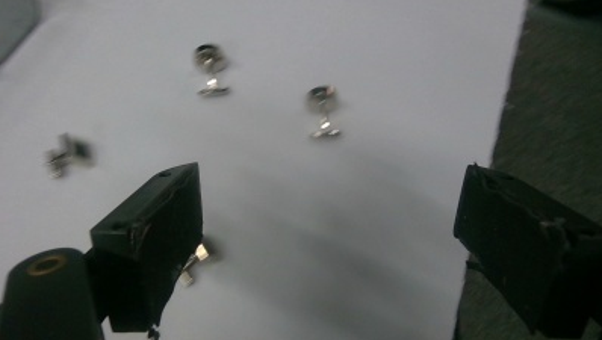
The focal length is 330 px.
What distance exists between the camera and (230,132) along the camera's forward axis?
0.609 feet

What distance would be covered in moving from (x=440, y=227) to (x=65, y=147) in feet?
0.680

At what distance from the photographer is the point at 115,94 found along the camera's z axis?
193 mm

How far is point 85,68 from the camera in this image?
7.84 inches

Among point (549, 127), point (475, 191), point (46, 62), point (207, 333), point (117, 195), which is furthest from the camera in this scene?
point (549, 127)

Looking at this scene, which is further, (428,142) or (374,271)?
(428,142)

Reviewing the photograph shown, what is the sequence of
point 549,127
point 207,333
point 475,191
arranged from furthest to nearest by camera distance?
point 549,127
point 207,333
point 475,191

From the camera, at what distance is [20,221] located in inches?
6.50

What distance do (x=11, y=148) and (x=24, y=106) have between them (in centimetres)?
2.7

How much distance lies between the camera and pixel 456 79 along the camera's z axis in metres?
0.202

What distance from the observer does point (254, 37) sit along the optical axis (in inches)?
8.29

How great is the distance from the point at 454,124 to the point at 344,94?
2.61 inches

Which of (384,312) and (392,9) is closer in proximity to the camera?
(384,312)

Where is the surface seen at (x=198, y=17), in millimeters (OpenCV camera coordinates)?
(-68, -102, 216)

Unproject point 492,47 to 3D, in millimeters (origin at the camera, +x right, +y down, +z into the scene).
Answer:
(123, -79, 212)

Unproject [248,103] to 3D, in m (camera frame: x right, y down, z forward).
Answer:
(-0.031, -0.039, 0.193)

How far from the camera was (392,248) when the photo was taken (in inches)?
6.49

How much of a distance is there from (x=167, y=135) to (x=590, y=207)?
3.435ft

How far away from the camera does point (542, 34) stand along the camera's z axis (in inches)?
40.67

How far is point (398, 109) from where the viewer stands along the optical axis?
0.194 m

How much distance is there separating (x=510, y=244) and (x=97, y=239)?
88mm

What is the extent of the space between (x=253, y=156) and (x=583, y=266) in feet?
0.474

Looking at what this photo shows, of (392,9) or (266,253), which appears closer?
(266,253)
